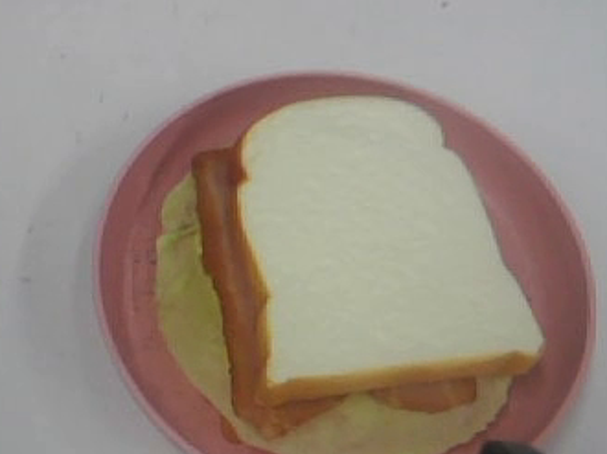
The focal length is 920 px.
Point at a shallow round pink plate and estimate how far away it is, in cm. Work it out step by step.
Location: (536, 234)
Edge pixels: (98, 293), (593, 293)
Apparent span = 593 - 98 = 495 px
Real span ≈ 20.2 cm
Depth = focal length × real span / apparent span = 920 × 20.2 / 495 = 37.5 cm
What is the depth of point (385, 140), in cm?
39.2
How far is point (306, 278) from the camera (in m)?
0.354
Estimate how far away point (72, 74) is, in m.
0.467
